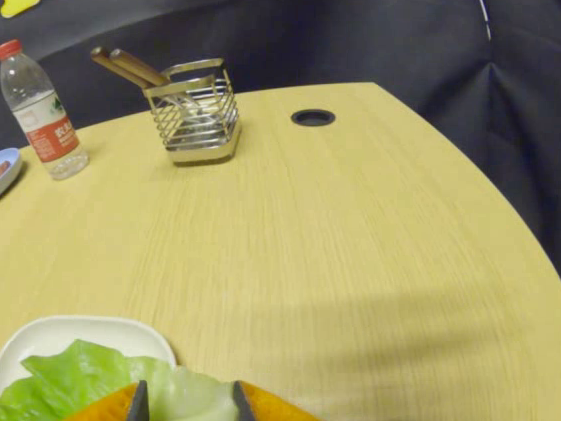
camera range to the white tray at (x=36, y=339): 15.9 cm
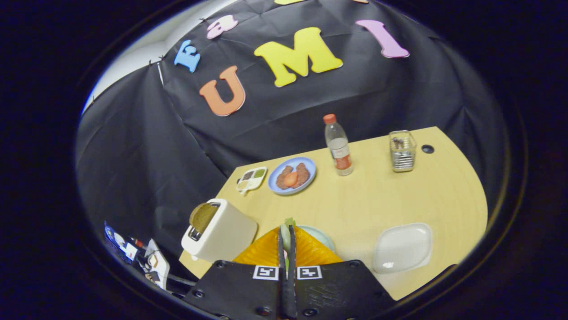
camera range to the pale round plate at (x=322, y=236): 30.2 cm
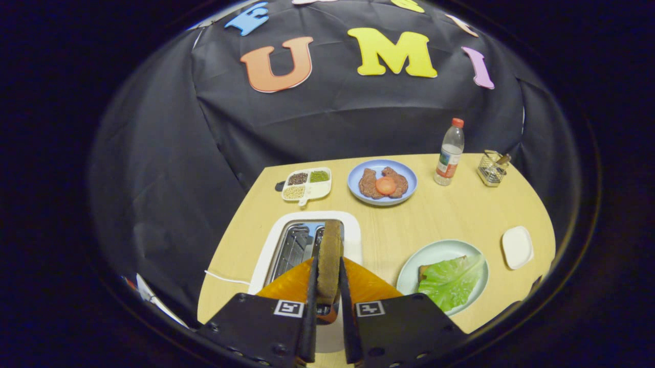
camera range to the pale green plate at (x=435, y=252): 26.0 cm
